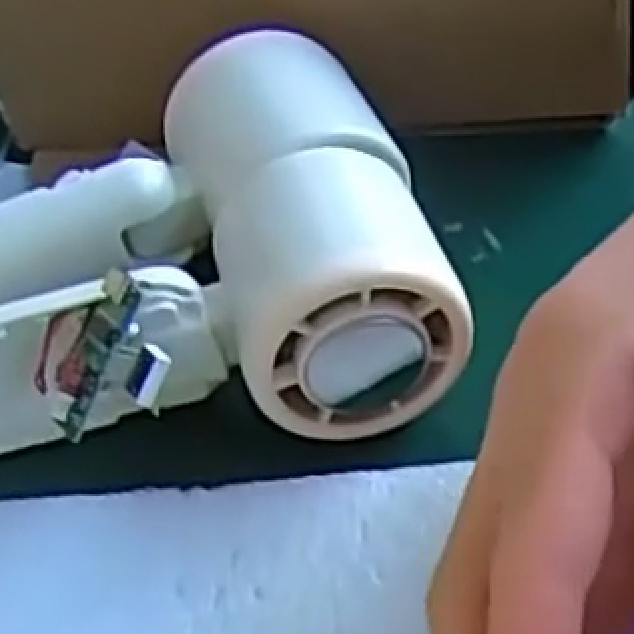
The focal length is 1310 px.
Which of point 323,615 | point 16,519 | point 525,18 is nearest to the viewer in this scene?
point 323,615

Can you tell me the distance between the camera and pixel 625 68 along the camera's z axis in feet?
1.287

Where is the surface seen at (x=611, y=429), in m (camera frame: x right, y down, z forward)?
(0.048, 0.018, 0.209)

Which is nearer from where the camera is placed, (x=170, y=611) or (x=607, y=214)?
(x=170, y=611)

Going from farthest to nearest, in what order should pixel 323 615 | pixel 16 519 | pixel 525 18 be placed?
pixel 525 18
pixel 16 519
pixel 323 615

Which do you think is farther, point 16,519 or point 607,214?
point 607,214

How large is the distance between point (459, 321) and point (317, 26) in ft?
0.393

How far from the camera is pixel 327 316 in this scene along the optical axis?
1.006ft

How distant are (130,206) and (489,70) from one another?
0.392ft

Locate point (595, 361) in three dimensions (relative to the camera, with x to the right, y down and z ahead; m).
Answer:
(0.045, 0.007, 0.210)

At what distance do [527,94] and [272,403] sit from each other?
5.64 inches

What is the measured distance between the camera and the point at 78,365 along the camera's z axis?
0.313 metres

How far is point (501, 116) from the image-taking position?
1.343 feet

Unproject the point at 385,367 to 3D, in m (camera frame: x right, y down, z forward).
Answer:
(0.018, 0.013, 0.342)

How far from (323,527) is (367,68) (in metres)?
0.156

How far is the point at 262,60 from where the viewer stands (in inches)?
14.47

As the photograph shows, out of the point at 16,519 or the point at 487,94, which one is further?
the point at 487,94

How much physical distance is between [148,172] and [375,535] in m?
0.119

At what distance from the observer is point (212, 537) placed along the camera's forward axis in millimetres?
312

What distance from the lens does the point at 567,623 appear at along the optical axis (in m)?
0.204

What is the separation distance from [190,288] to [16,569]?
7.7 centimetres

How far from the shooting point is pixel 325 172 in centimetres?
34.1

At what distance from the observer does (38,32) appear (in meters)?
0.397
